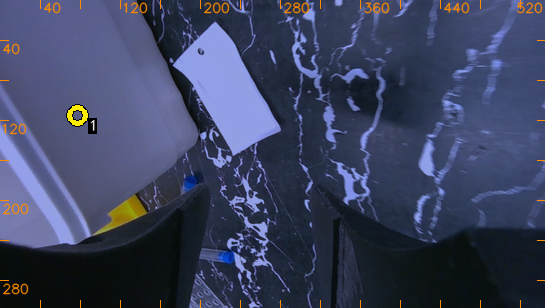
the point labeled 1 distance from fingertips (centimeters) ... 11.7
